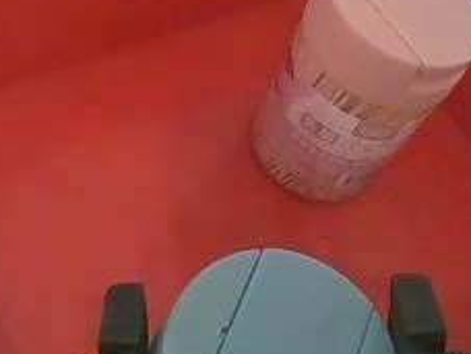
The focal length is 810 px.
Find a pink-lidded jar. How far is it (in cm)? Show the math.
Position in the image: (395, 21)
Edges: (300, 23), (426, 116)
Apparent size = √((426 - 300)² + (116 - 23)²) = 157 px
Physical size ≈ 4.5 cm
Distance from the camera = focal length × physical size / apparent size = 810 × 4.5 / 157 = 23.2 cm
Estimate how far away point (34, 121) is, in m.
0.265
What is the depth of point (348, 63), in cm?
22.2
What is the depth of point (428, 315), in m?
0.155
